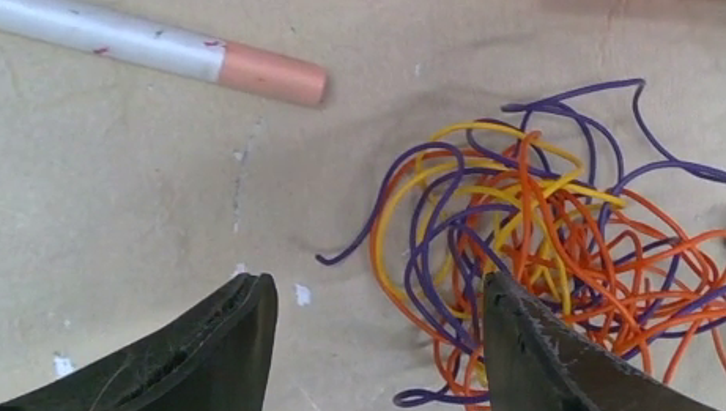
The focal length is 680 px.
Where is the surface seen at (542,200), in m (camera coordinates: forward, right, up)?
(0.201, 0.054, 0.002)

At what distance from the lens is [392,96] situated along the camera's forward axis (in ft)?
0.721

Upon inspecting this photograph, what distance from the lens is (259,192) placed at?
0.696 ft

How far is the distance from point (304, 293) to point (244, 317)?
99mm

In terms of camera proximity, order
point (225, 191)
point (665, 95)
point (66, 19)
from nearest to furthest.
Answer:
point (66, 19), point (225, 191), point (665, 95)

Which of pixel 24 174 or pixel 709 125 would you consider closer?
pixel 24 174

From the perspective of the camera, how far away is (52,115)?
19.7 centimetres

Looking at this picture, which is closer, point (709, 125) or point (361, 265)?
point (361, 265)

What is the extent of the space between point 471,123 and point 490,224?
3.4 centimetres

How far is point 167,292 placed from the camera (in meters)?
0.208

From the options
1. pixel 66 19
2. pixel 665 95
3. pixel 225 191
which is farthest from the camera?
pixel 665 95

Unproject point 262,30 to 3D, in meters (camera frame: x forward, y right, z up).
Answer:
(0.208, -0.031, 0.054)

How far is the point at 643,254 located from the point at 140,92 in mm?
170

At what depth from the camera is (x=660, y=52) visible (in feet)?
0.797

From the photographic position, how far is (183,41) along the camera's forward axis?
0.194m

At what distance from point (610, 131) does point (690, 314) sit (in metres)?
0.069

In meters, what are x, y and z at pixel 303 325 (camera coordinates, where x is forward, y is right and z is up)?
(0.219, -0.019, -0.038)

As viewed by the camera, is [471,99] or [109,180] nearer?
[109,180]

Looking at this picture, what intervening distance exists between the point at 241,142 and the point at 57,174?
52 mm

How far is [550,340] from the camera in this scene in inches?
3.95

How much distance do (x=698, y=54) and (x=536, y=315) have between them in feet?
0.604

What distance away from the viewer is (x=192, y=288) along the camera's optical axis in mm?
210

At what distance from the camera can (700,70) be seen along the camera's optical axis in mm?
248
